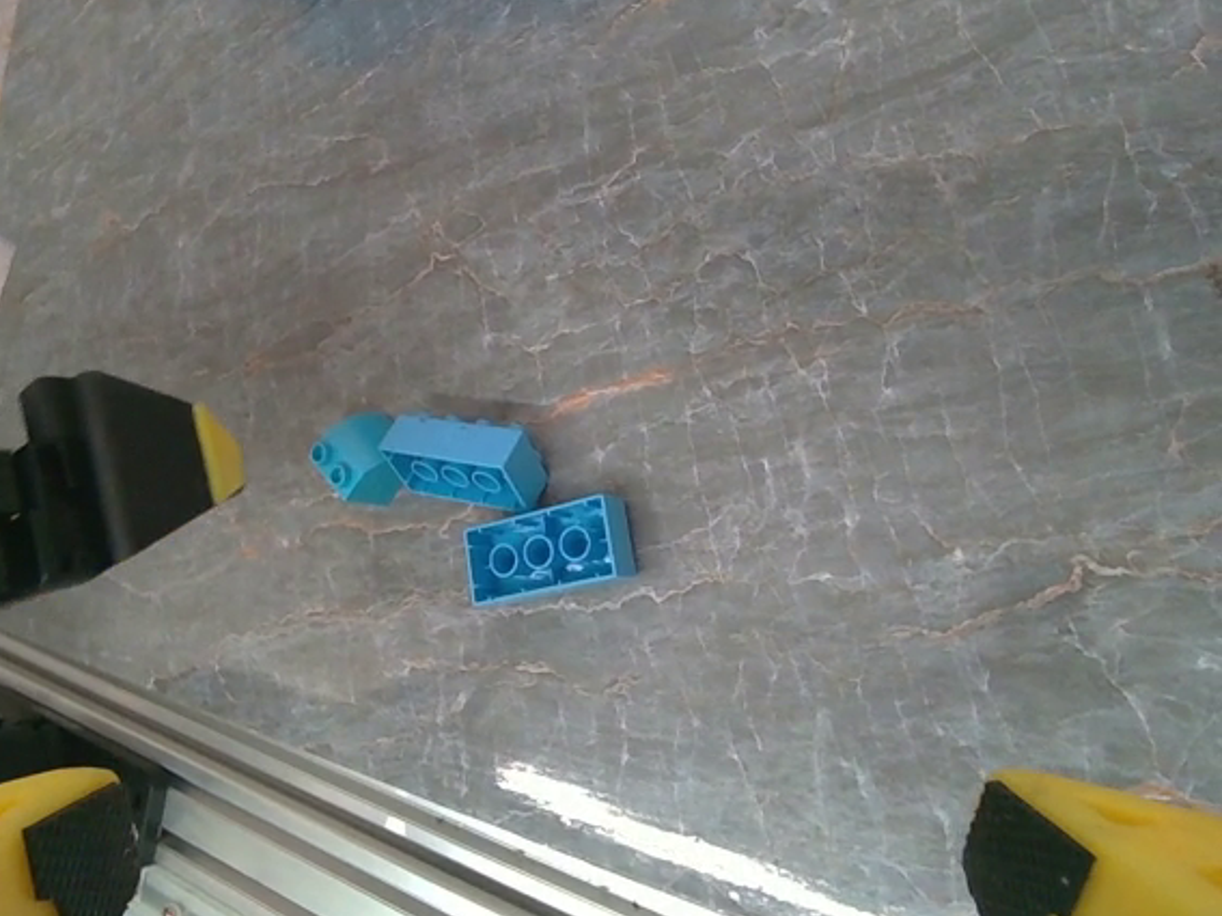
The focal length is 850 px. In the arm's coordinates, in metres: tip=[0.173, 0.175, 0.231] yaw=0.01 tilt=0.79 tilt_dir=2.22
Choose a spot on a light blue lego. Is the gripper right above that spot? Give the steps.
Light blue lego: at (544, 552)
Where the gripper would land: (888, 682)
Gap right in the image ≈ -0.122 m
Gap up in the image ≈ 0.047 m
Image right, in the arm's axes = (cos(yaw), sin(yaw)) = (cos(0.01), sin(0.01)) = (1.000, 0.010)
Image up, in the arm's axes = (-sin(yaw), cos(yaw)) = (-0.010, 1.000)
Move = gap right × image right + gap up × image up = -0.122 × (1.000, 0.010) + 0.047 × (-0.010, 1.000) = (-0.122, 0.046) m
Goal = tip + move = (0.173, 0.175) + (-0.122, 0.046) = (0.051, 0.221) m
Length of the move = √((-0.122)² + 0.046²) = 0.130 m
Lined up (within 0.02 m)? 0.130 ≥ 0.02, so no
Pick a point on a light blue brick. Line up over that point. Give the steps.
Light blue brick: at (348, 455)
Where the gripper would land: (888, 682)
Gap right in the image ≈ -0.212 m
Gap up in the image ≈ 0.092 m
Image right, in the arm's axes = (cos(yaw), sin(yaw)) = (cos(0.01), sin(0.01)) = (1.000, 0.010)
Image up, in the arm's axes = (-sin(yaw), cos(yaw)) = (-0.010, 1.000)
Move = gap right × image right + gap up × image up = -0.212 × (1.000, 0.010) + 0.092 × (-0.010, 1.000) = (-0.213, 0.090) m
Goal = tip + move = (0.173, 0.175) + (-0.213, 0.090) = (-0.040, 0.265) m
Length of the move = √((-0.213)² + 0.090²) = 0.231 m
Lined up before the move (within 0.02 m)? 0.231 ≥ 0.02, so no
